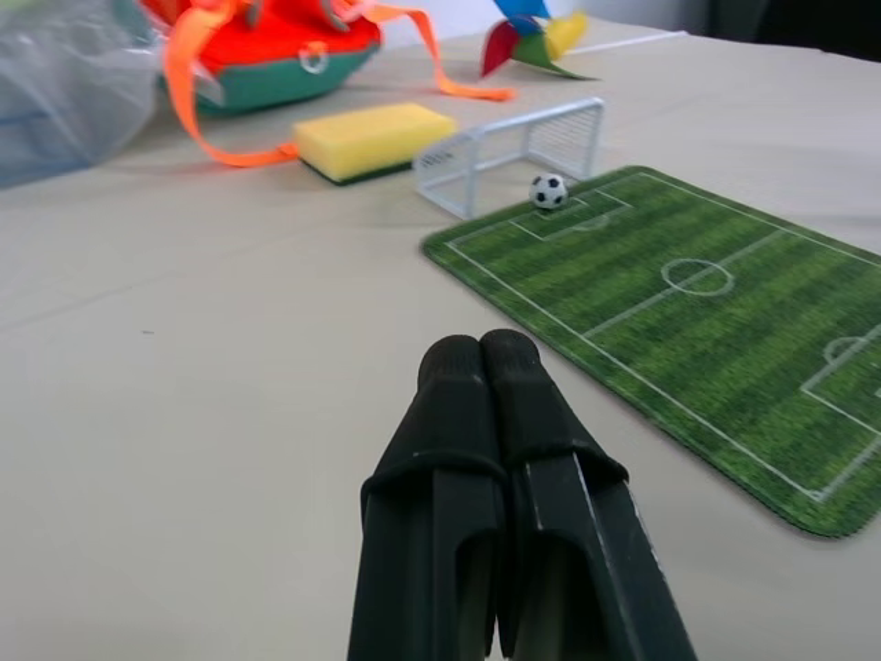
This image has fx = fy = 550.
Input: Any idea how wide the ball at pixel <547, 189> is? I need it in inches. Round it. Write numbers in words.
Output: One inch.
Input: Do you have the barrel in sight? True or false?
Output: False.
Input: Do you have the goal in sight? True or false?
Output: True.
